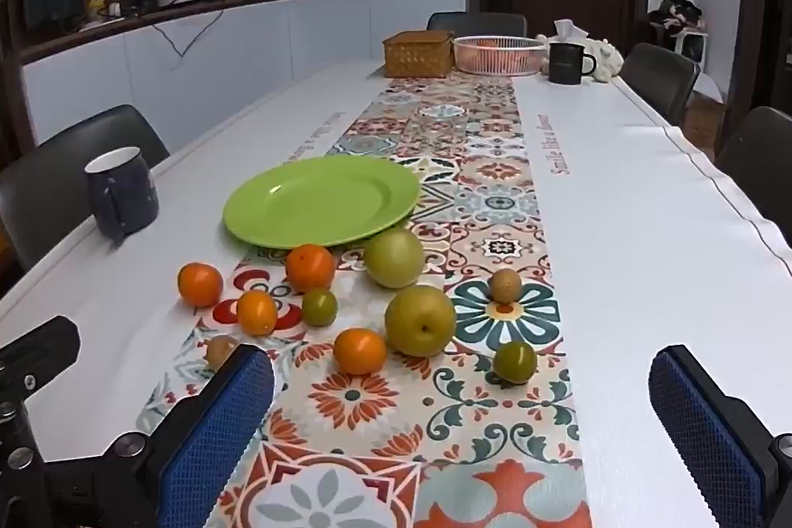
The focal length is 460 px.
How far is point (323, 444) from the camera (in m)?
0.24
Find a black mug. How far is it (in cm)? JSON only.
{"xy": [122, 194], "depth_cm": 41.8}
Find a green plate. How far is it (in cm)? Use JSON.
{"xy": [328, 201], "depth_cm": 50.4}
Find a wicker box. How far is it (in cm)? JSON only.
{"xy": [411, 54], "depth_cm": 108.9}
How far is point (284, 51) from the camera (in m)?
2.04
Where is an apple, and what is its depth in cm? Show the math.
Pixel: (419, 315)
Opposite edges: (420, 285), (420, 356)
Span in the image = 356 - 285 = 71 px
Actual span ~ 4.7 cm
Depth = focal length * actual span / span in the image = 460 * 4.7 / 71 = 30.5 cm
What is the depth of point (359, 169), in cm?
55.9
